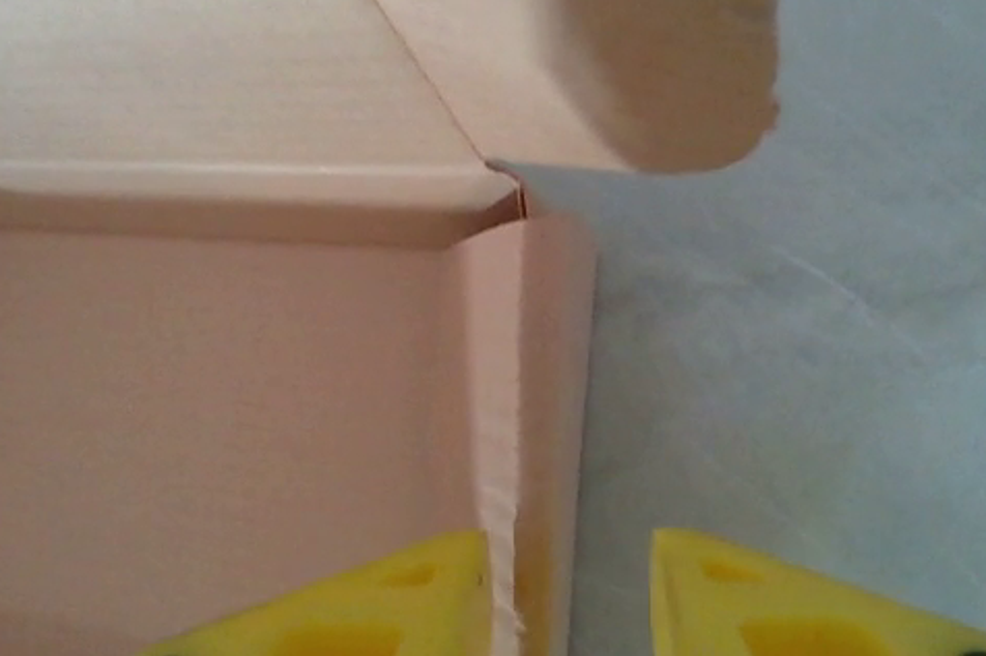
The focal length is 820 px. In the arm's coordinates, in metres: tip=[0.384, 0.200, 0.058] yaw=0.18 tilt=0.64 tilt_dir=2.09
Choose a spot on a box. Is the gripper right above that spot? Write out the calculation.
Box: at (245, 334)
Spot straight below the gripper: (630, 512)
Offset right in the picture ≈ -0.075 m
Offset up in the picture ≈ 0.032 m
Picture right, in the arm's axes = (cos(yaw), sin(yaw)) = (cos(0.18), sin(0.18)) = (0.984, 0.179)
Picture up, in the arm's axes = (-sin(yaw), cos(yaw)) = (-0.179, 0.984)
Move = offset right × picture right + offset up × picture up = -0.075 × (0.984, 0.179) + 0.032 × (-0.179, 0.984) = (-0.080, 0.018) m
New position = tip + move = (0.384, 0.200) + (-0.080, 0.018) = (0.304, 0.218) m
Length of the move = √((-0.080)² + 0.018²) = 0.082 m
Lined up (within 0.02 m)? 0.082 ≥ 0.02, so no
